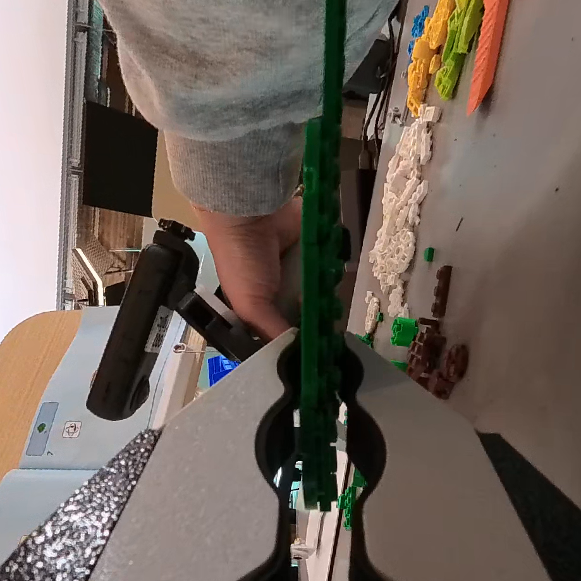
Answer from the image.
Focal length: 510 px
Given the spot at (418, 454) and the spot at (191, 299), the farther one from the lens is the spot at (191, 299).
The z-distance from the camera to the spot at (468, 194) is 241 millimetres.
Relative to the camera, the spot at (10, 148) sits at a depth of 3948 millimetres.
From where the picture was taken, the spot at (526, 534) is about 68 millimetres away.
From the lens, the spot at (81, 562) is about 66 millimetres away.
The distance between the camera and the spot at (399, 532) comes out to 69 millimetres.
The actual distance between the spot at (399, 532) and the spot at (526, 534) is close to 19 millimetres.
